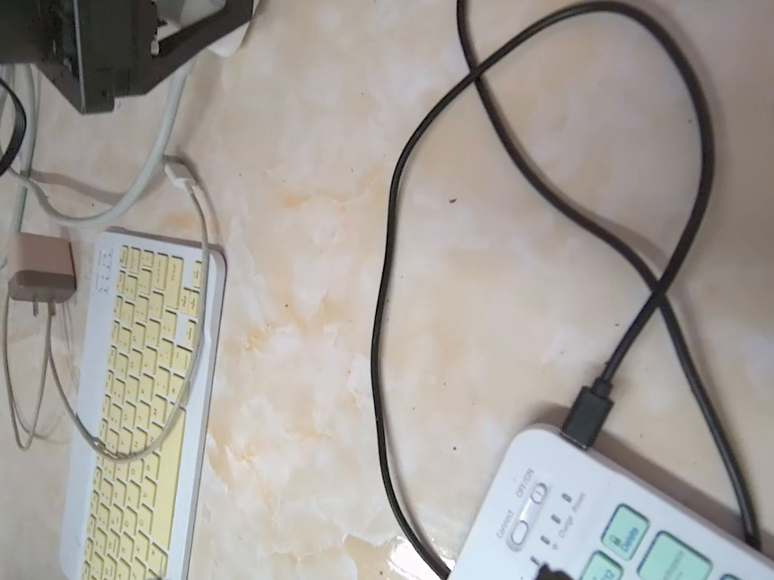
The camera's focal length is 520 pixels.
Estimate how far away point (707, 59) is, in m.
0.161
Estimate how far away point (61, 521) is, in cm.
42.1
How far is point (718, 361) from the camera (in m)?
0.156
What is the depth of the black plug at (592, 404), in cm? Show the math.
Actual size ≈ 2.1 cm
Edge pixels: (574, 442), (604, 381)
Size in the image = √((604 - 574)² + (442 - 381)²) = 68 px
Distance = focal length · actual size / size in the image = 520 · 2.1 / 68 = 16.1 cm
